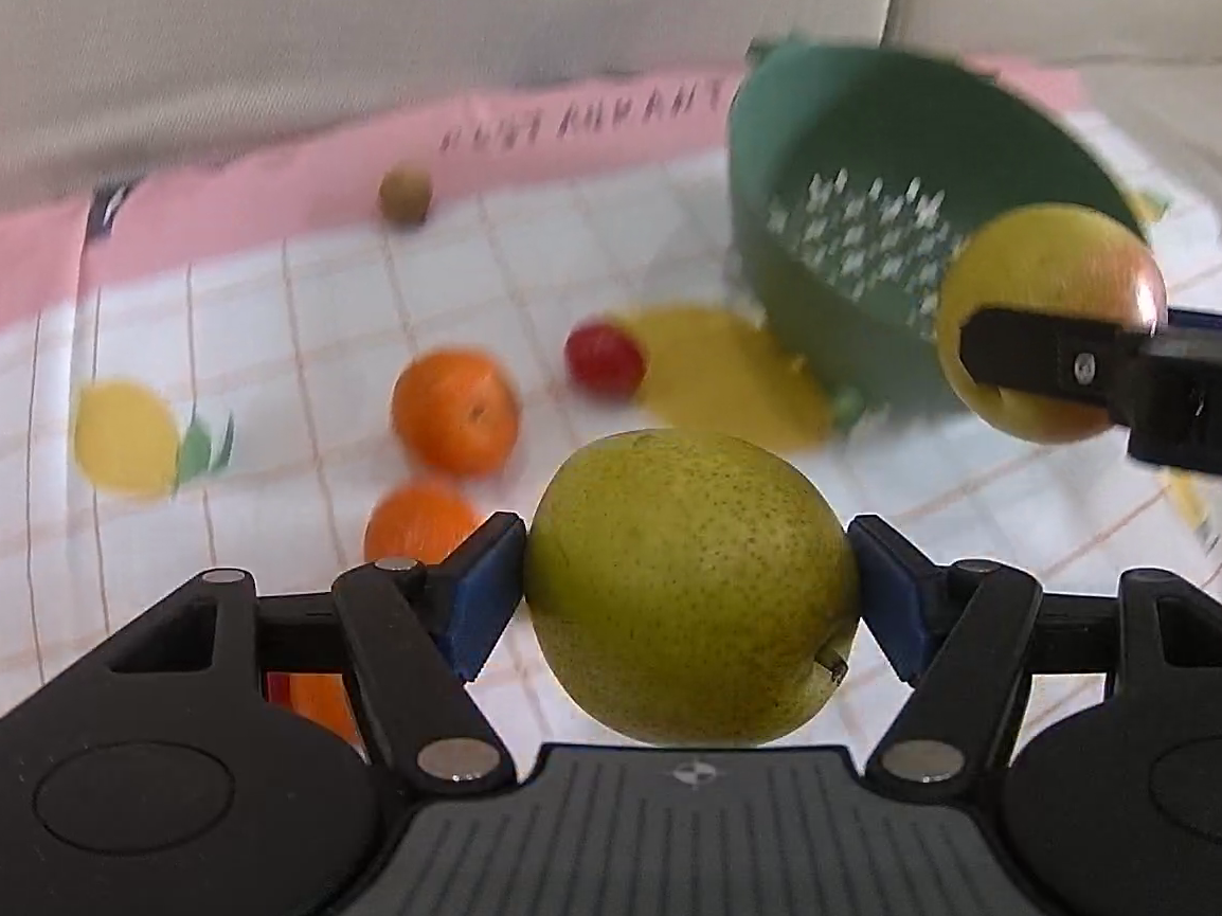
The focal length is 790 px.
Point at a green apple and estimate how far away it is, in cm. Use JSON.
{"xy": [692, 584], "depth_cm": 11.5}
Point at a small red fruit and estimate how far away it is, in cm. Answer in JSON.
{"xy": [604, 358], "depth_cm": 29.7}
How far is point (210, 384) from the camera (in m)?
0.28
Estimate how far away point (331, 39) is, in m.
0.39
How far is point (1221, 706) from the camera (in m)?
0.06
